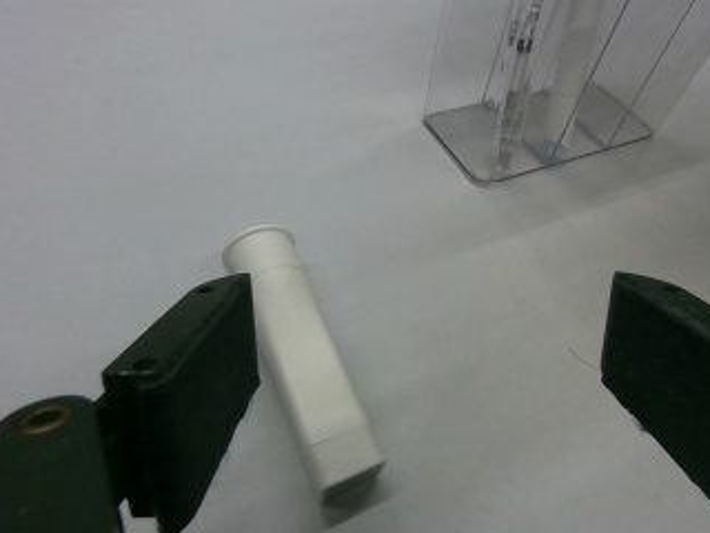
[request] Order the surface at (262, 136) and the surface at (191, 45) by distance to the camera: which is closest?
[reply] The surface at (262, 136).
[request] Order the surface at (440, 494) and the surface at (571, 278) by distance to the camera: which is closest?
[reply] The surface at (440, 494).
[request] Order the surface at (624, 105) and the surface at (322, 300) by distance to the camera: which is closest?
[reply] The surface at (322, 300).
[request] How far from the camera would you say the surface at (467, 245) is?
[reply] 0.205 m.
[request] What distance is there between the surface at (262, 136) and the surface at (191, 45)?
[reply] 0.094 m.
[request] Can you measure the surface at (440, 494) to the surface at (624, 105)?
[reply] 0.198 m.
